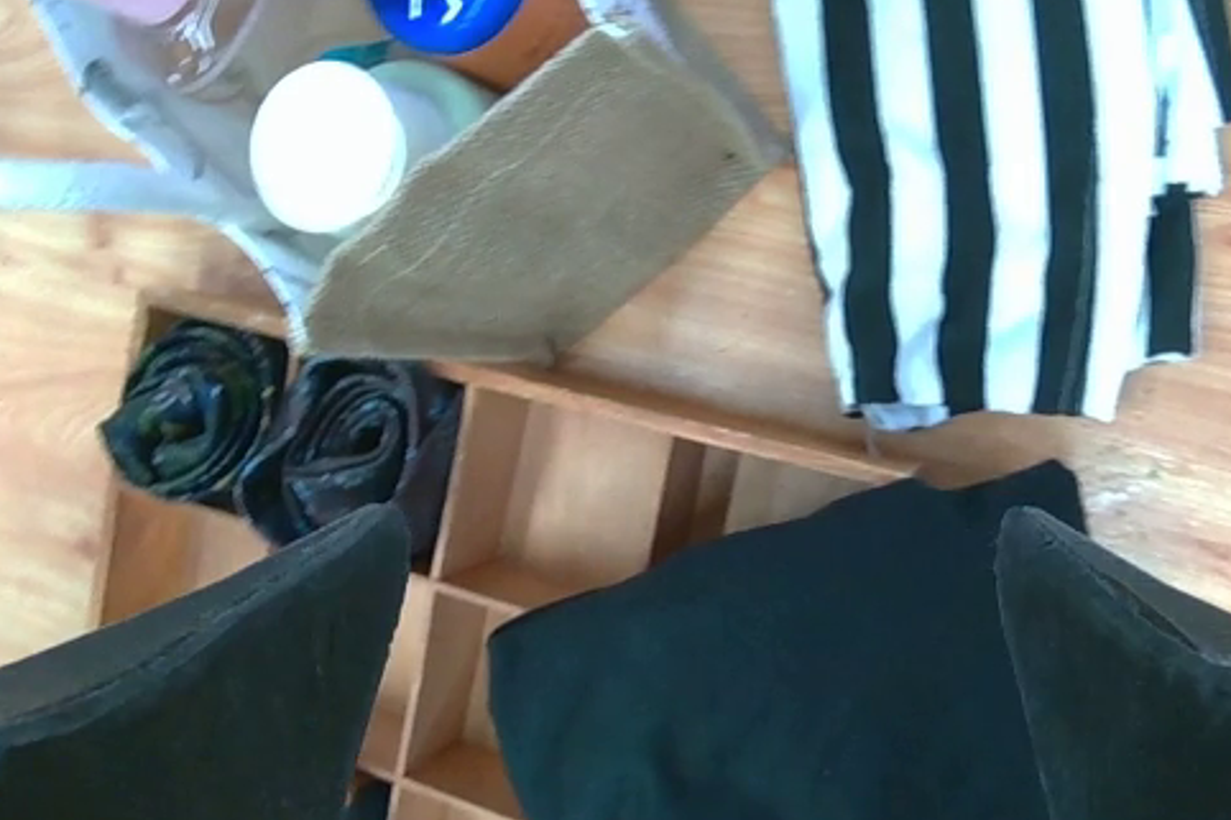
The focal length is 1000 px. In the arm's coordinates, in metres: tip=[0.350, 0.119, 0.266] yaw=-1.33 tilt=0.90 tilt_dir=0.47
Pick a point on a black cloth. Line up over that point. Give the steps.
Black cloth: at (775, 767)
Where the gripper would land: (886, 460)
Error right in the picture: about -0.025 m
Error up in the picture: about -0.091 m
Picture right, in the arm's axes = (cos(yaw), sin(yaw)) = (cos(-1.33), sin(-1.33)) = (0.238, -0.971)
Picture up, in the arm's axes = (-sin(yaw), cos(yaw)) = (0.971, 0.238)
Move = error right * picture right + error up * picture up = -0.025 * (0.238, -0.971) + (-0.091) * (0.971, 0.238) = (-0.094, 0.003) m
Target = tip + move = (0.350, 0.119) + (-0.094, 0.003) = (0.256, 0.122) m
Distance to move = sqrt((-0.094)^2 + 0.003^2) = 0.094 m
Already lined up (within 0.02 m)? 0.094 >= 0.02, so no
